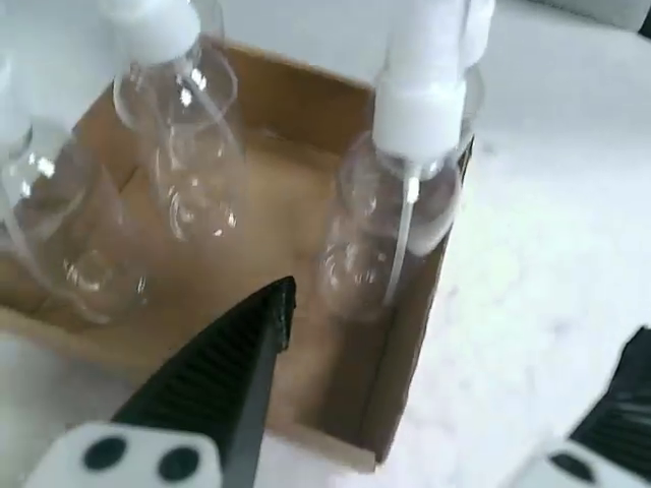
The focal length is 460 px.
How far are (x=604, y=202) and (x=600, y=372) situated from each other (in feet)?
0.334

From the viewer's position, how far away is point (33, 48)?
0.898 feet

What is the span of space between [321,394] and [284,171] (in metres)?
0.119

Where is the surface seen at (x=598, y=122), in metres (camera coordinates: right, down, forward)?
(0.168, -0.078, 0.295)

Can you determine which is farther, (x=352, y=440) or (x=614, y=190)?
(x=614, y=190)

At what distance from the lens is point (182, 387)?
0.298 feet

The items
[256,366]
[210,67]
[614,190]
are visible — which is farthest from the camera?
[614,190]

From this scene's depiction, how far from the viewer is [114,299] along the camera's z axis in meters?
0.198

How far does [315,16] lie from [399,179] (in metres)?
0.230

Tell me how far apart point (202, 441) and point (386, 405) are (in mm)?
102

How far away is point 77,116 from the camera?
25.4 centimetres

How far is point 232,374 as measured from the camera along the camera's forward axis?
0.318 ft

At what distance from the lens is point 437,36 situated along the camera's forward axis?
0.099m

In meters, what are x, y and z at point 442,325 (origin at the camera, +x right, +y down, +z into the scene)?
(0.051, 0.039, 0.219)

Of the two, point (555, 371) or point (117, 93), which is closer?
point (117, 93)

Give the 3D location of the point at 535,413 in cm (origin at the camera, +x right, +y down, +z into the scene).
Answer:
(8.8, 7.5, 20.4)

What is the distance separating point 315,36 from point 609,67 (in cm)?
20.6

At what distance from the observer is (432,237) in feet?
0.490

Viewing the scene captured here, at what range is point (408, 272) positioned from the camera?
0.174m

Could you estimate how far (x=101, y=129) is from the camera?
20.5 centimetres

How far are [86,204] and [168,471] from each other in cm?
10.7

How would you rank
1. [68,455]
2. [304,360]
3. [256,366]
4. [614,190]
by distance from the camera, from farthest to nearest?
[614,190] → [304,360] → [256,366] → [68,455]

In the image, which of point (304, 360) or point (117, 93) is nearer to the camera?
point (117, 93)
